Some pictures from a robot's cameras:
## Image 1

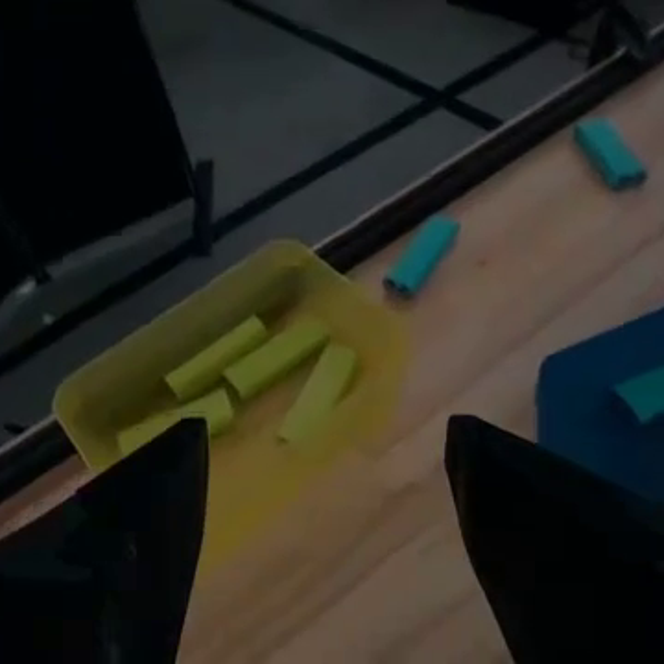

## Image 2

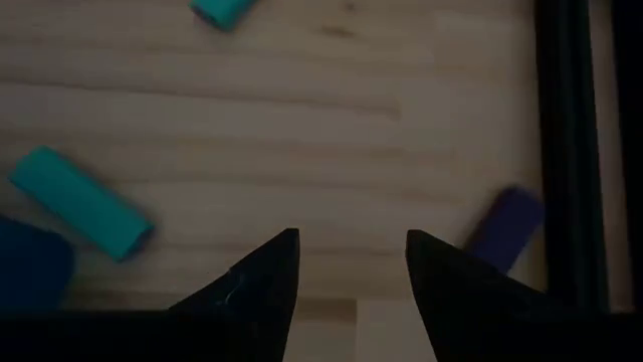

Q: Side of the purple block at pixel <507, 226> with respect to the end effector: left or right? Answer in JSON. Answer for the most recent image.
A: {"value": "right"}
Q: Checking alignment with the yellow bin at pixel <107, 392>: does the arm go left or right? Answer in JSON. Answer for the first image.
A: {"value": "left"}
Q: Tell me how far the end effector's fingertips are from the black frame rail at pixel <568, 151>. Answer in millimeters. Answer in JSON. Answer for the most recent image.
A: {"value_mm": 166}
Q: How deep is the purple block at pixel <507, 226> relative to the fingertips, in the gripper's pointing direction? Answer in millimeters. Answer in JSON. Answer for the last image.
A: {"value_mm": 71}
